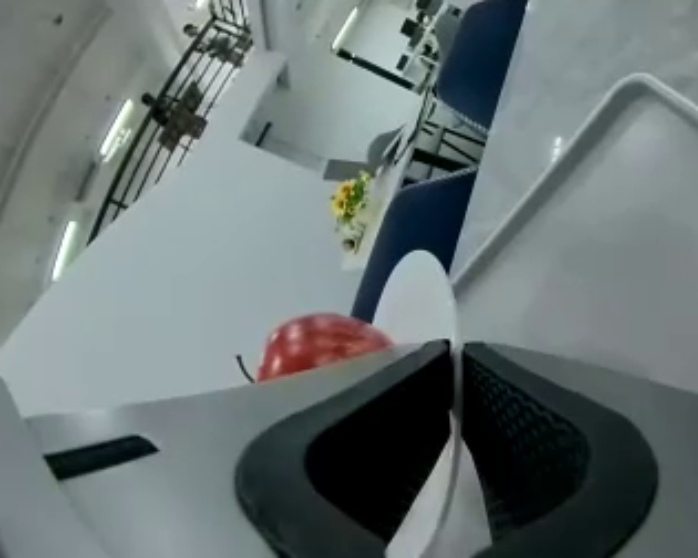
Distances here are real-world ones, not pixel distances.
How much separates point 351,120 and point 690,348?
5400 millimetres

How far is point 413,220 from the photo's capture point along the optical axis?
556 millimetres

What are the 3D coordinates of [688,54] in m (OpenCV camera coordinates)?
(0.222, -0.142, 0.113)

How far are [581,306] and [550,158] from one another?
167mm

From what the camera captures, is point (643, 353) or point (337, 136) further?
point (337, 136)

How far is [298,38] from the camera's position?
424.6 centimetres

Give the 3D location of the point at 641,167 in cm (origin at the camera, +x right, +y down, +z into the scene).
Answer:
(17.6, -6.0, 14.5)

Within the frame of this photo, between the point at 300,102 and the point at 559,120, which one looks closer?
the point at 559,120

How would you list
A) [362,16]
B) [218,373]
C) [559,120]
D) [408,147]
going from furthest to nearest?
[362,16]
[218,373]
[408,147]
[559,120]

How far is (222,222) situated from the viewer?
274.6 cm

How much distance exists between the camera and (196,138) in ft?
14.426

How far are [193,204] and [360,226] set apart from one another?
6.483 ft

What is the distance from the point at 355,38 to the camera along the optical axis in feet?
15.926

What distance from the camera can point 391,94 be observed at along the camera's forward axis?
497.2 centimetres

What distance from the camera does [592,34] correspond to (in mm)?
221

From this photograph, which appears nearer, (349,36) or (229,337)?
(229,337)

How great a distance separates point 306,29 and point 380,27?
148.0 centimetres

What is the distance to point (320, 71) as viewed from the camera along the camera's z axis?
15.751 ft

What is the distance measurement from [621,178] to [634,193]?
1.8 centimetres

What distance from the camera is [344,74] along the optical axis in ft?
15.925

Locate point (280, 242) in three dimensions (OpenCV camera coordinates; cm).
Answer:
(-55.5, -28.0, 279.9)

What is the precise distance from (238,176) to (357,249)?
1927 millimetres

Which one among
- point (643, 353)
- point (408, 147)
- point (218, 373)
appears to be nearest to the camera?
point (643, 353)
